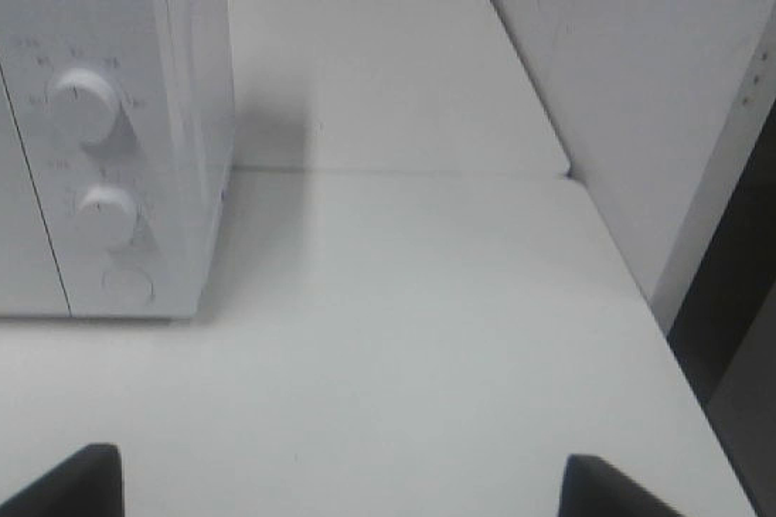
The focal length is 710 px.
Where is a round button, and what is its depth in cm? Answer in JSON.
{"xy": [85, 105], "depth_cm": 40.8}
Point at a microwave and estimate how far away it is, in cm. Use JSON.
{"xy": [67, 126], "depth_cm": 41.6}
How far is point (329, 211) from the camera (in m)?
0.672
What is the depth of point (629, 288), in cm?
60.1
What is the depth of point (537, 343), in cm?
54.5
